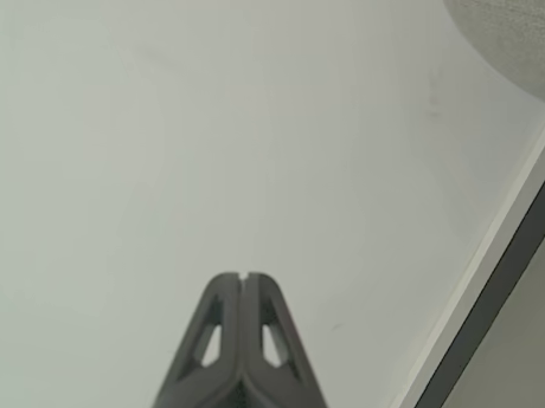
The vector from the surface at [62, 131] to the surface at [414, 343] has a length of 493 mm.
For the surface at [414, 343] versus the surface at [223, 65], closer to the camera is the surface at [223, 65].
Between the surface at [504, 279] and the surface at [369, 17], the nearer to the camera turns out to be the surface at [369, 17].
The scene depth at the surface at [62, 131] is 554 mm.
